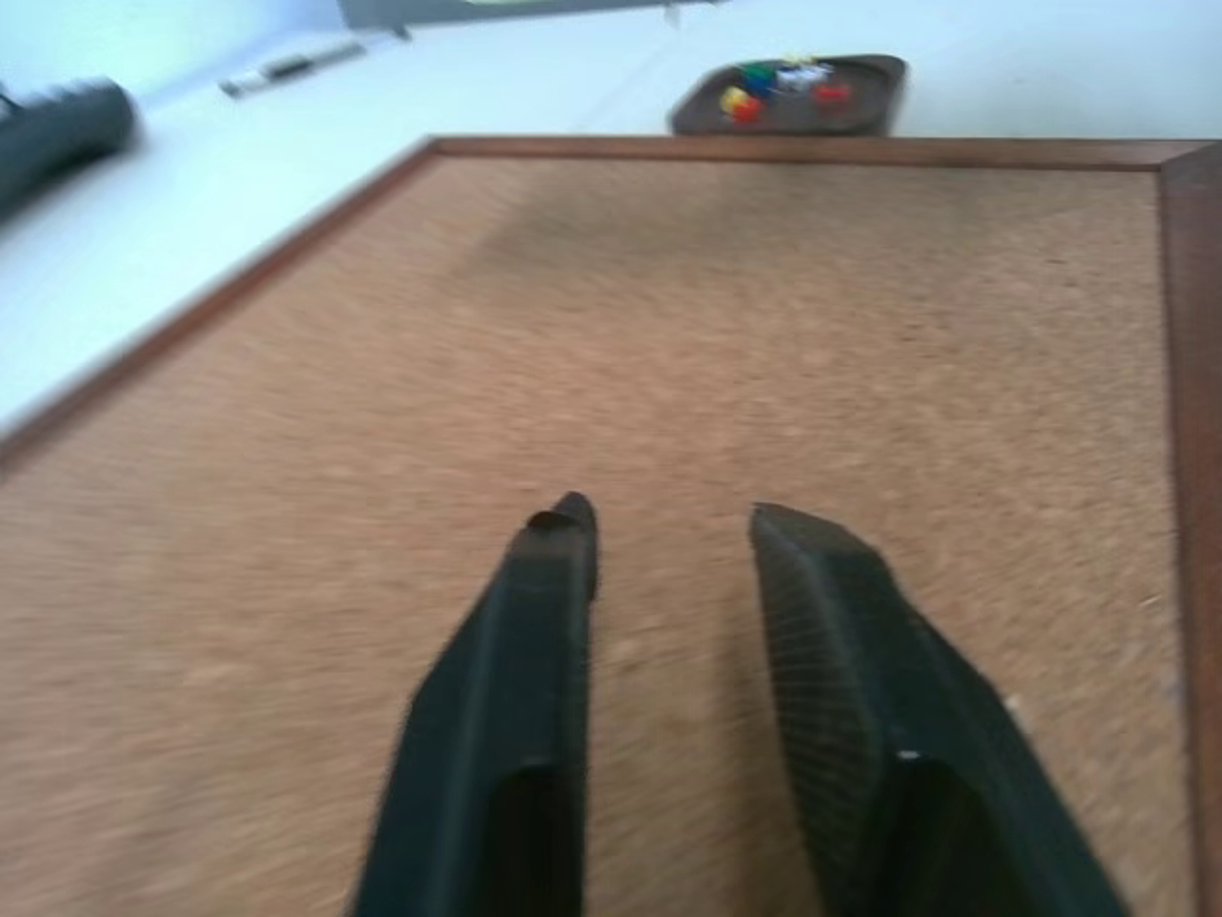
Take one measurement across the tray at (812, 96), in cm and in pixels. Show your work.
Physical size ≈ 9.1 cm
Edges: (686, 96), (902, 96)
Size in pixels = 902 - 686 = 216 px
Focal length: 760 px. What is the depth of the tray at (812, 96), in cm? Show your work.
Depth = focal length × physical size / size in pixels = 760 × 9.1 / 216 = 32.0 cm
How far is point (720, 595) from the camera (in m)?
0.129
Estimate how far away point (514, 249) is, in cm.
24.1
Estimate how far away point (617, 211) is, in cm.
25.0
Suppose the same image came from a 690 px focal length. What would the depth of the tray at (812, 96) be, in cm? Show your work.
Depth = focal length × physical size / size in pixels = 690 × 9.1 / 216 = 29.1 cm
